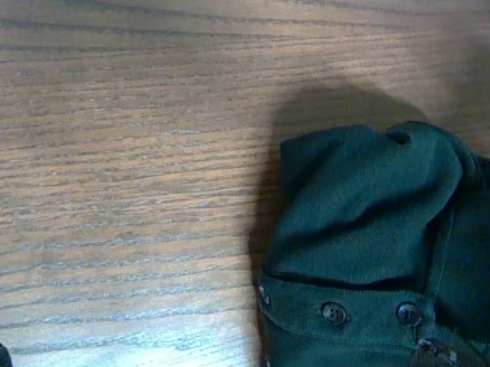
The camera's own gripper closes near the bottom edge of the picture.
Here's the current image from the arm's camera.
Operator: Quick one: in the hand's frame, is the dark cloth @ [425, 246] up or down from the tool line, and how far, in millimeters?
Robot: The gripper's vertical error to the dark cloth @ [425, 246], expressed in its own frame, is 46 millimeters down.
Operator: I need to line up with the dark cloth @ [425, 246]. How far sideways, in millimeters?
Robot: The TCP must translate sideways to align with the dark cloth @ [425, 246], by 119 millimeters right.
